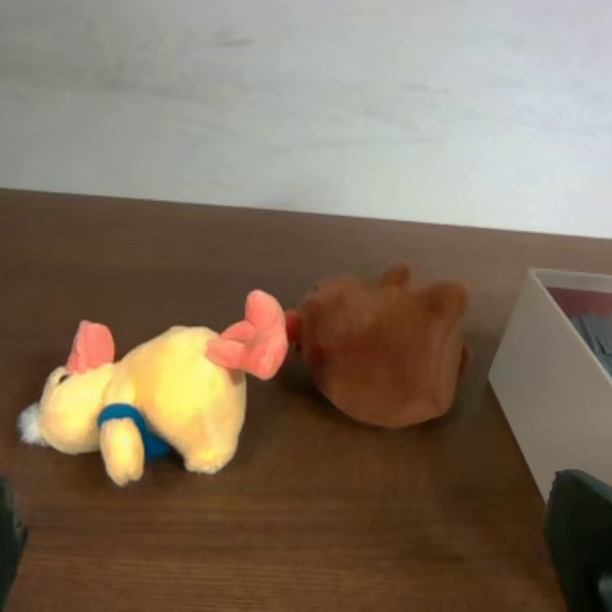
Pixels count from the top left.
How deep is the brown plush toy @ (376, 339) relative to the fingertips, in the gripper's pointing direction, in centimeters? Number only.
22
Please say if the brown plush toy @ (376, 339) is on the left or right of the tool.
right
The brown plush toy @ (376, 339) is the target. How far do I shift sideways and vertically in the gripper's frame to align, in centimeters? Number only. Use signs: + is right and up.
(5, -9)
